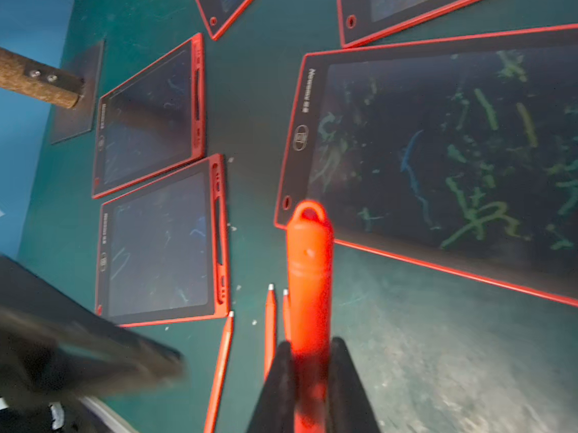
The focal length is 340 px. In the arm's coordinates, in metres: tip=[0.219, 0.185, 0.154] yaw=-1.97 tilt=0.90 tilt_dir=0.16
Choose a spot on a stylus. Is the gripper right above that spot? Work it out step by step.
Stylus: at (308, 264)
Going straight down, the gripper lands at: (305, 365)
Gap right in the image ≈ 0.012 m
Gap up in the image ≈ 0.025 m
Image right, in the arm's axes = (cos(yaw), sin(yaw)) = (cos(-1.97), sin(-1.97)) = (-0.389, -0.921)
Image up, in the arm's axes = (-sin(yaw), cos(yaw)) = (0.921, -0.389)
Move = gap right · image right + gap up · image up = 0.012 · (-0.389, -0.921) + 0.025 · (0.921, -0.389) = (0.018, -0.021) m
Target = tip + move = (0.219, 0.185) + (0.018, -0.021) = (0.237, 0.164) m
Distance to move = √(0.018² + (-0.021)²) = 0.028 m
Lined up (within 0.02 m)? 0.028 ≥ 0.02, so no
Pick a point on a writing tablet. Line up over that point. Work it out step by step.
Writing tablet: at (465, 164)
Going straight down, the gripper lands at: (305, 365)
Gap right in the image ≈ 0.027 m
Gap up in the image ≈ 0.085 m
Image right, in the arm's axes = (cos(yaw), sin(yaw)) = (cos(-1.97), sin(-1.97)) = (-0.389, -0.921)
Image up, in the arm's axes = (-sin(yaw), cos(yaw)) = (0.921, -0.389)
Move = gap right · image right + gap up · image up = 0.027 · (-0.389, -0.921) + 0.085 · (0.921, -0.389) = (0.068, -0.058) m
Target = tip + move = (0.219, 0.185) + (0.068, -0.058) = (0.287, 0.127) m
Distance to move = √(0.068² + (-0.058)²) = 0.089 m
Lined up before the move (within 0.02 m)? 0.089 ≥ 0.02, so no
